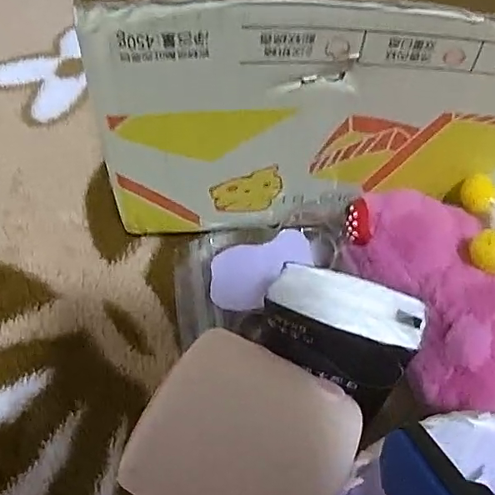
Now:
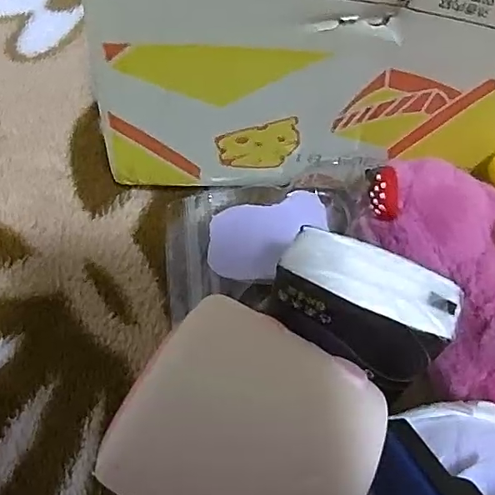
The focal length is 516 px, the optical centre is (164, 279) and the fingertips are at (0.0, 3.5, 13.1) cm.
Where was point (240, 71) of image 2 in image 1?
[223, 131]
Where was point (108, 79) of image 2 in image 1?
[113, 145]
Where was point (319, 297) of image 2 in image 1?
[301, 322]
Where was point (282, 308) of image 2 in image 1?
[272, 333]
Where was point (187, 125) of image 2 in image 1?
[184, 180]
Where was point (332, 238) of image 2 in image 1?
[310, 271]
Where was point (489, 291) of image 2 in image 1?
[453, 298]
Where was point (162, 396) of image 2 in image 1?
[169, 414]
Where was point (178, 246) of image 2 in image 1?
[185, 284]
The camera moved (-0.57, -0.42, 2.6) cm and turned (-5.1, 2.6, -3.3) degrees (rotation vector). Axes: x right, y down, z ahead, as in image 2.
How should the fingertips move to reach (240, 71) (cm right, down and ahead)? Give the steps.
Match in image 1: (223, 131)
Lens distortion: large, but it has little effect on this depth
With the camera's turn undone = (223, 131) rotated by (5.1, -2.6, 3.3) degrees = (211, 84)
Parallax in x = 211 - 240 = -29 px
Pixels from centre = 211 - 164 = 47 px
Depth = (focal length * move right - pixels from centre * move ahead) / parallax = (516 * (-0.57) - 47 * 2.6) / (-29) = (-294.12 - 122.2) / (-29) = -416.32 / (-29) = 14.4 cm
Right of the camera ~ 2.2 cm
Down from the camera ~ -6.2 cm
From the fingertips = (right, down, depth) - fingertips = (2.2, -6.2, 14.4) - (0.0, 3.5, 13.1) = (2.2, -9.7, 1.3) cm
If I closed now, would that point be between the fingertips? no
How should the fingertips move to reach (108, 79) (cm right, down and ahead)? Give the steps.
Match in image 1: (113, 145)
Lens distortion: too large to triangulate
Depth by eye ~ 14.0 cm
Right of the camera ~ -1.6 cm
Down from the camera ~ -5.8 cm
From the fingertips = (right, down, depth) - fingertips = (-1.6, -5.8, 14.0) - (0.0, 3.5, 13.1) = (-1.6, -9.3, 0.9) cm
If I closed now, would that point be between the fingertips? no
